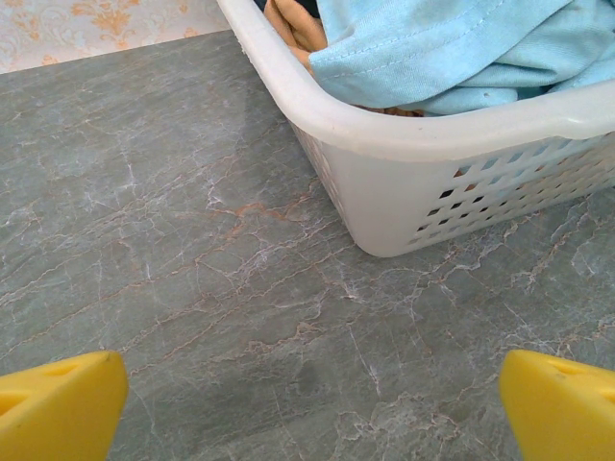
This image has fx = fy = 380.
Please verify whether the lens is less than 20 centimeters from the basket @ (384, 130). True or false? True.
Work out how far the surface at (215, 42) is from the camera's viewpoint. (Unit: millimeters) The surface at (215, 42) sits about 368 millimeters away.
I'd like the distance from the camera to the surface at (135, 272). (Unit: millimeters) Around 197 millimeters.
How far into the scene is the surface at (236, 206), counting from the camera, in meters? I'd say 0.224 meters.
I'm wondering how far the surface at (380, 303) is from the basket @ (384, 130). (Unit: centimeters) The distance is about 10.9 centimeters.
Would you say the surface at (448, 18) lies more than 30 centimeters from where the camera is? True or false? False.
